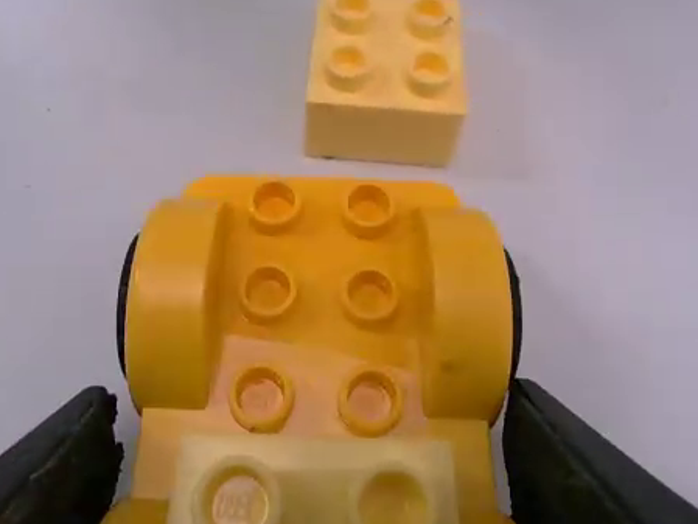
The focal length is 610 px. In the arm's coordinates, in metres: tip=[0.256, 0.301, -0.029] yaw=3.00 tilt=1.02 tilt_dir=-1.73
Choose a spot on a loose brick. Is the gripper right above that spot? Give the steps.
Loose brick: at (383, 75)
Spot straight below the gripper: (311, 420)
Offset right in the image ≈ 0.016 m
Offset up in the image ≈ 0.067 m
Image right, in the arm's axes = (cos(yaw), sin(yaw)) = (cos(3.00), sin(3.00)) = (-0.990, 0.141)
Image up, in the arm's axes = (-sin(yaw), cos(yaw)) = (-0.141, -0.990)
Move = offset right * image right + offset up * image up = 0.016 * (-0.990, 0.141) + 0.067 * (-0.141, -0.990) = (-0.025, -0.064) m
Goal = tip + move = (0.256, 0.301) + (-0.025, -0.064) = (0.231, 0.237) m
Distance to move = sqrt((-0.025)^2 + (-0.064)^2) = 0.069 m
Lined up (within 0.02 m)? 0.069 >= 0.02, so no
